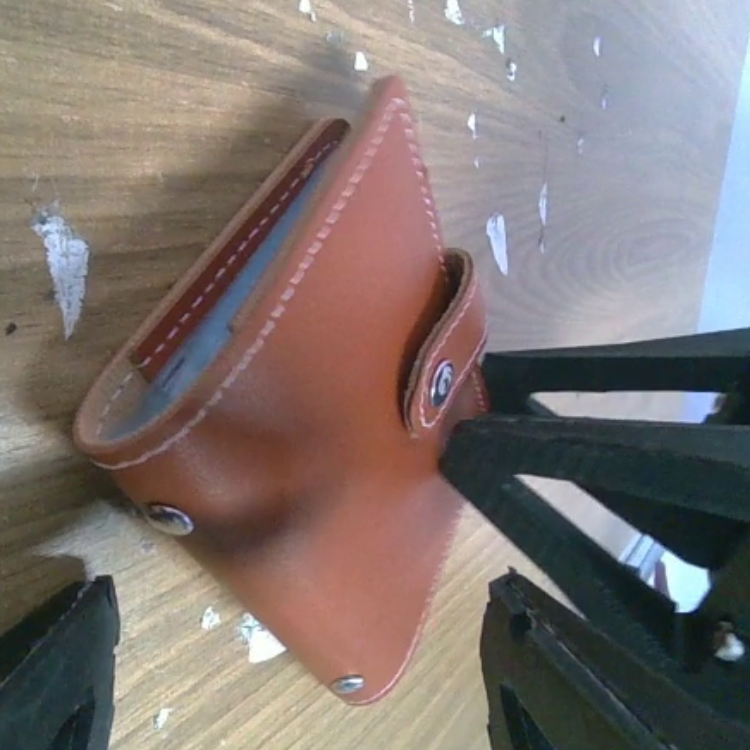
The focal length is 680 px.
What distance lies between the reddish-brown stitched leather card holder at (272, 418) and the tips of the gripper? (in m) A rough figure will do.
0.03

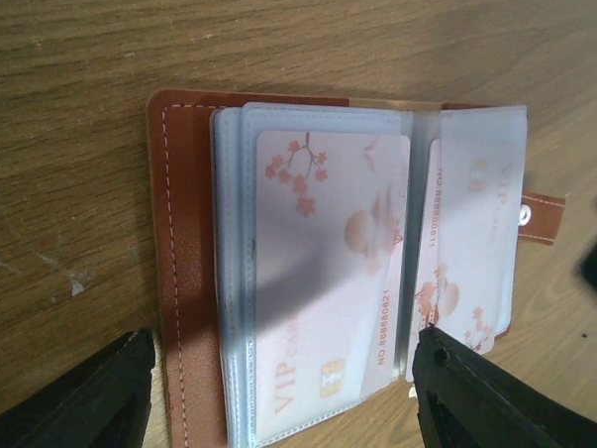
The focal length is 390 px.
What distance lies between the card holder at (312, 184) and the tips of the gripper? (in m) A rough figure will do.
0.04

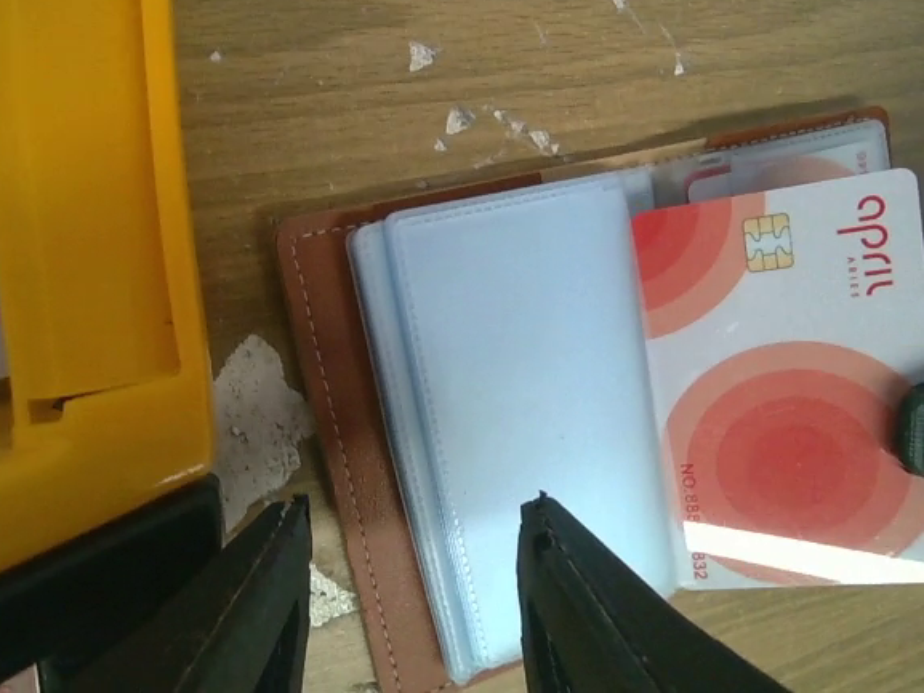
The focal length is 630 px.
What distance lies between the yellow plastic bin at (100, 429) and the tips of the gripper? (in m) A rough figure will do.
0.05

